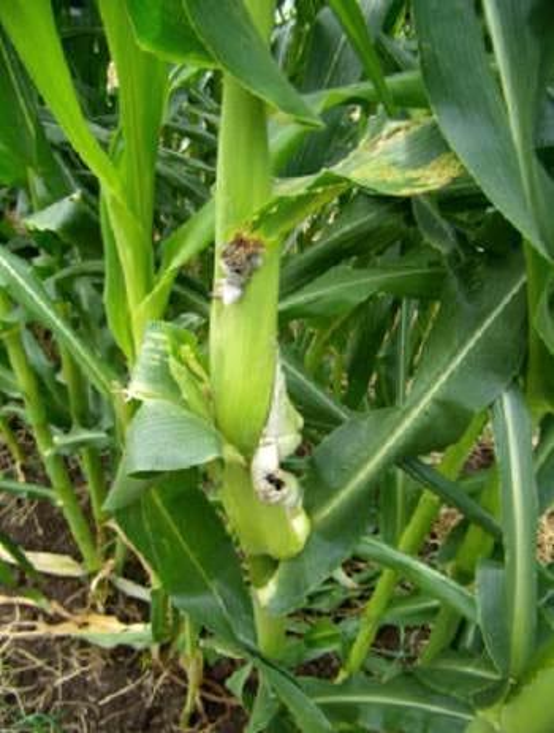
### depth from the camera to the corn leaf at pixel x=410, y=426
About 92.8cm

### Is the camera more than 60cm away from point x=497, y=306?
Yes

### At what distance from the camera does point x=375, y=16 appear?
About 98.6cm

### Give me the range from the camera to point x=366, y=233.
About 97.1cm

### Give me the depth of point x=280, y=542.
About 90.7cm

